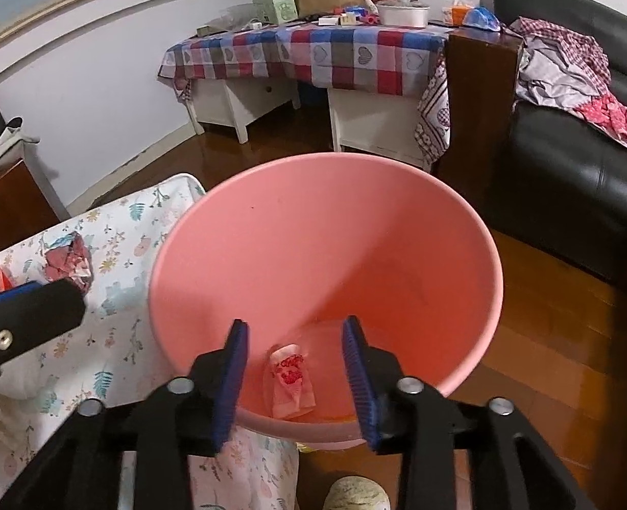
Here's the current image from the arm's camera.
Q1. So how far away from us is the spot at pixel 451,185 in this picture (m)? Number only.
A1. 0.851

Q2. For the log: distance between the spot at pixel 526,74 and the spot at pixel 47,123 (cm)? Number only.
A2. 178.6

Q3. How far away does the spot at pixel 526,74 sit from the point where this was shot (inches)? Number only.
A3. 25.6

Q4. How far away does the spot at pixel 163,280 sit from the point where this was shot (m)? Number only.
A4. 0.184

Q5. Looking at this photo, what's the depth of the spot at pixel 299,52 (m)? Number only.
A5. 0.855

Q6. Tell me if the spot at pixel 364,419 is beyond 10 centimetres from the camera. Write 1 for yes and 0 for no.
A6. 0

